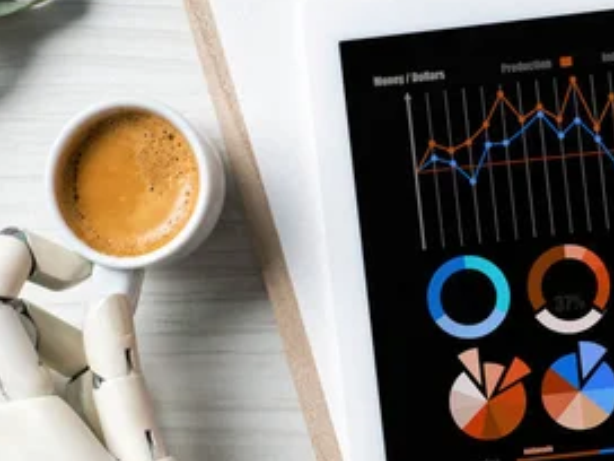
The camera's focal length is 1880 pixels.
Q1. Any idea how wide the white coffee cup is? Reply in plain English.
A1. Around 6.1 cm, I'd say.

Q2. How long would a straight line from the white coffee cup at column 186, row 236 to the digital tablet at column 572, row 299 be? Reply in plain English.
A2. Roughly 13.9 cm in a straight line.

